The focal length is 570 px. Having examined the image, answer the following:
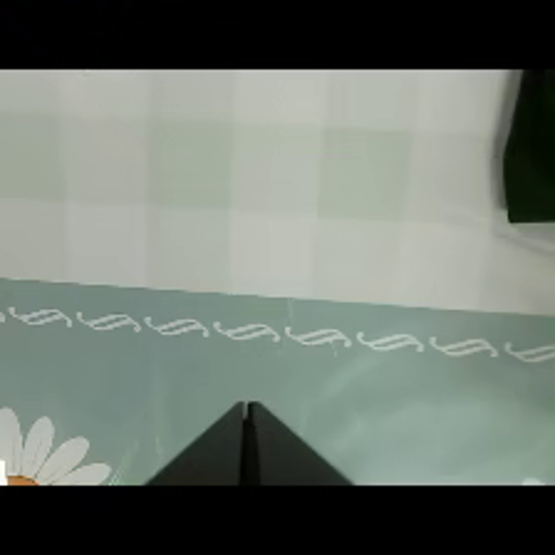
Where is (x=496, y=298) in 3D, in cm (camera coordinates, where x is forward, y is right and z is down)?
(29.0, 13.0, -0.5)

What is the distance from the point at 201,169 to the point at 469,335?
0.530ft

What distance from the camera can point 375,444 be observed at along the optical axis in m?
0.318

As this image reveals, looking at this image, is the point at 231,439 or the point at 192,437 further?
the point at 192,437

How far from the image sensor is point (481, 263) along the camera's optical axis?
285mm

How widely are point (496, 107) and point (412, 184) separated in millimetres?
49

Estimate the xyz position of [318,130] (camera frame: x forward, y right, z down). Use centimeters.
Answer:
(26.8, 3.7, -8.4)

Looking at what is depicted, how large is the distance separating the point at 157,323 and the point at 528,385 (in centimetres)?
20.0

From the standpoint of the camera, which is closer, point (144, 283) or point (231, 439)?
point (231, 439)

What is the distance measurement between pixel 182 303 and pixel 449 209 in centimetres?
14.2

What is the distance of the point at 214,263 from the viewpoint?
0.958ft

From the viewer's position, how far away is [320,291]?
29.3cm

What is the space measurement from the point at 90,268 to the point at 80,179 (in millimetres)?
46

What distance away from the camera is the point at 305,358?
12.01 inches

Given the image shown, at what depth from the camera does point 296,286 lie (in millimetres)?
293

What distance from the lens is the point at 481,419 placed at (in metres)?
0.309

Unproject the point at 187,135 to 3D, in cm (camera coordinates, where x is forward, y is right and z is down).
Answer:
(27.2, -2.6, -8.3)

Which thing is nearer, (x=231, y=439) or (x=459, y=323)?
(x=231, y=439)

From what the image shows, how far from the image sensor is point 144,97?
26.8cm

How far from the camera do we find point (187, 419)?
0.322 meters

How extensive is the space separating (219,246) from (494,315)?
0.478 ft
